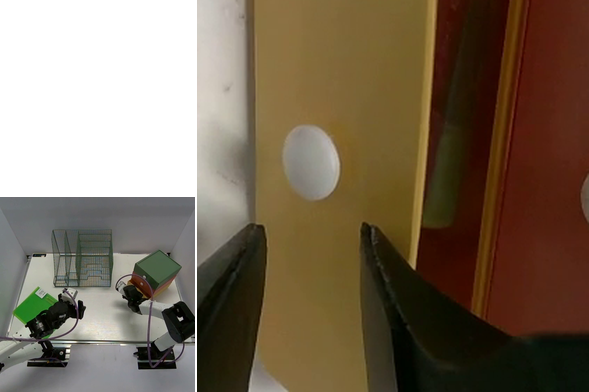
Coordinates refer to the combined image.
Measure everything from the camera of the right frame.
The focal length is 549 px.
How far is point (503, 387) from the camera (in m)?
0.039
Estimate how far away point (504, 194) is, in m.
0.157
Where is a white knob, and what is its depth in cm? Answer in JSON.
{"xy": [309, 162], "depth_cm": 15.9}
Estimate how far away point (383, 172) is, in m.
0.141
